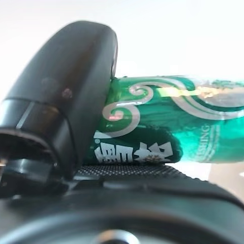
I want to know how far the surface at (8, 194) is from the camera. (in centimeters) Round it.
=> 5 centimeters.
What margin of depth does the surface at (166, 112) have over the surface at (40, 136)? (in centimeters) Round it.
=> 3 centimeters.
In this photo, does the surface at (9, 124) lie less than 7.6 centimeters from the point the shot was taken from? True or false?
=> True.
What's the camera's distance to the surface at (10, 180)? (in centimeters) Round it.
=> 5 centimeters.
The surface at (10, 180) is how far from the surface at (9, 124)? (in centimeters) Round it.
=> 2 centimeters.
